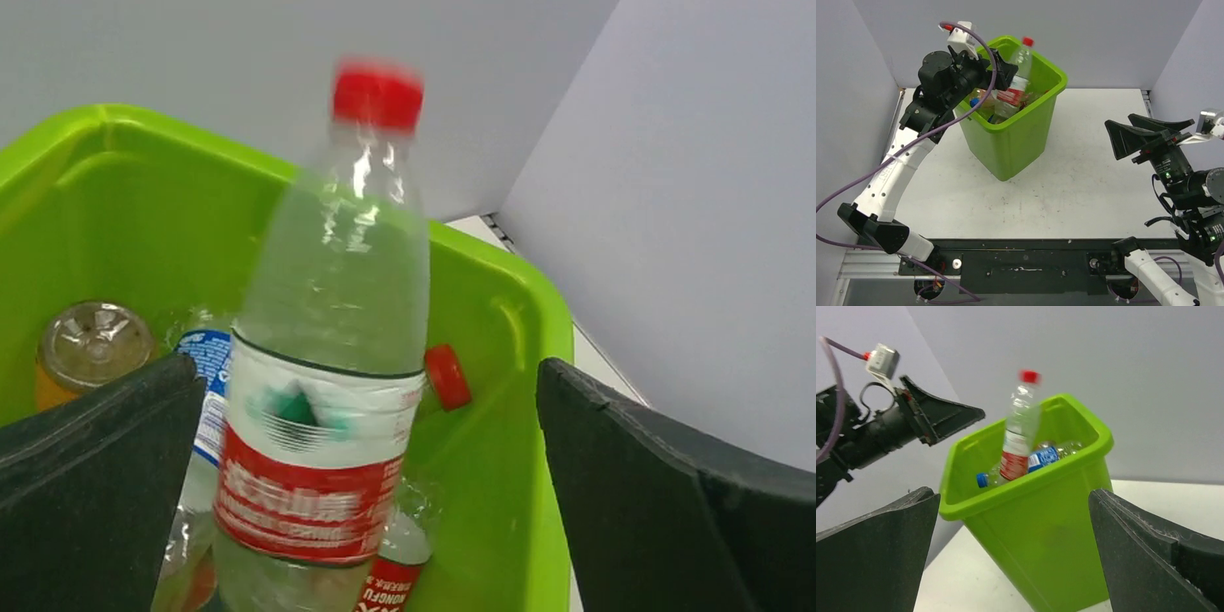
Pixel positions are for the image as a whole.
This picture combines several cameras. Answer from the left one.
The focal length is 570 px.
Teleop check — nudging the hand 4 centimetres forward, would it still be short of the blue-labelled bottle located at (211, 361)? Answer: yes
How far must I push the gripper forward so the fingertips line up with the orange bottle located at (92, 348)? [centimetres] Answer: 9.5 centimetres
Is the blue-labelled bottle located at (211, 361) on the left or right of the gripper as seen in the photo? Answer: left
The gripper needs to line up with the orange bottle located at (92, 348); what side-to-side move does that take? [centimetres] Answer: left by 15.7 centimetres
